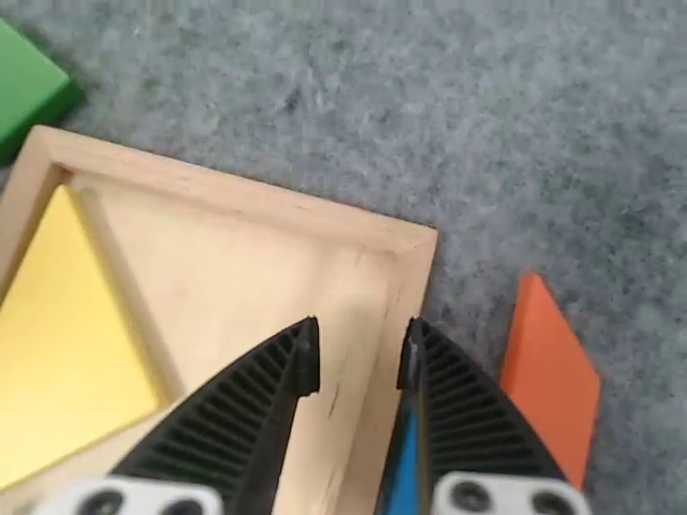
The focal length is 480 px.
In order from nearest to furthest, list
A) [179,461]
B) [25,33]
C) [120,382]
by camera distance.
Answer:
[179,461] < [120,382] < [25,33]

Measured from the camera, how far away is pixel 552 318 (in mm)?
135

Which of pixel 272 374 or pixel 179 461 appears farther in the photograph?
pixel 272 374

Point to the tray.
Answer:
(248, 209)

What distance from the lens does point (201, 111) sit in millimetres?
152

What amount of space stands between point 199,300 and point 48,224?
1.75 inches

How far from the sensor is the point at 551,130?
158mm

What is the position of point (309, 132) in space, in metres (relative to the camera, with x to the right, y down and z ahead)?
(-0.014, -0.040, 0.152)

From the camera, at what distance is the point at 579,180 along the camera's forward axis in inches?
6.09

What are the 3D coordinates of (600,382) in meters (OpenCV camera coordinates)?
(0.072, 0.036, 0.142)

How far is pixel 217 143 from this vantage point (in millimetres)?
150

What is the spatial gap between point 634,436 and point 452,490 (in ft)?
0.320

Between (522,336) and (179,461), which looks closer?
(179,461)

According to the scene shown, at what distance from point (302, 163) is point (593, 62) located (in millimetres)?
104

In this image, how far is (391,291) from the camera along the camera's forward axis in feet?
0.465

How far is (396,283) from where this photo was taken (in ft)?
0.461

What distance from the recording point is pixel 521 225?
0.494 feet
